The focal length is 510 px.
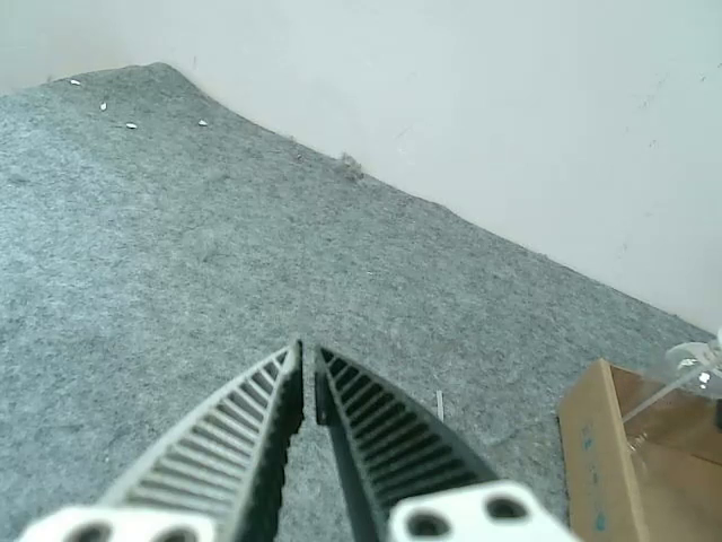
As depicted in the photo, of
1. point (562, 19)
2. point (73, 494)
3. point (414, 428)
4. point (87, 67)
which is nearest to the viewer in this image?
point (414, 428)

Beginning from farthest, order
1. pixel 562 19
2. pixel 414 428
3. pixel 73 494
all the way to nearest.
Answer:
pixel 562 19
pixel 73 494
pixel 414 428

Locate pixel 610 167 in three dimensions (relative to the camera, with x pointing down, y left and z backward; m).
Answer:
(-0.089, -0.211, -0.428)

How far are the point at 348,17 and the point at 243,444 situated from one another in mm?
442

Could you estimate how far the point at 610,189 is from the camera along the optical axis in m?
0.436

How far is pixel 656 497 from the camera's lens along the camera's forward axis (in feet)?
0.980

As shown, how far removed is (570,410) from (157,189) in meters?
0.345

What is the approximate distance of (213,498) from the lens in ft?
0.264

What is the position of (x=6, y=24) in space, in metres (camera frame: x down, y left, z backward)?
(-0.309, 0.438, -0.625)

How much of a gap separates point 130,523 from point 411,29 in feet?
1.462

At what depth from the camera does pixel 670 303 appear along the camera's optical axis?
0.465 meters

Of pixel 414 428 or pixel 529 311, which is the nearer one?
pixel 414 428

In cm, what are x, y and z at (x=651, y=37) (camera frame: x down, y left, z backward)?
(-17.2, -21.3, -37.1)

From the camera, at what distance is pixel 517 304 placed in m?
0.415

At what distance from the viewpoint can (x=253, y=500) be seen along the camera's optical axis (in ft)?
0.262

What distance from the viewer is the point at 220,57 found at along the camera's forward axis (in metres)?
0.526

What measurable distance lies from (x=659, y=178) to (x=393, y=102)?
0.774 feet

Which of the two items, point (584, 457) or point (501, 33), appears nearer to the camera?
point (584, 457)

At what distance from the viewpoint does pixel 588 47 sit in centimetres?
39.1

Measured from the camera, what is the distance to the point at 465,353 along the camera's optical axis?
1.166 feet

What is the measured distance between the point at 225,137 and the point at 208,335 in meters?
0.265

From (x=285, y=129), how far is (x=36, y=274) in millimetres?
296

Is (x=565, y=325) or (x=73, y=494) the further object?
(x=565, y=325)
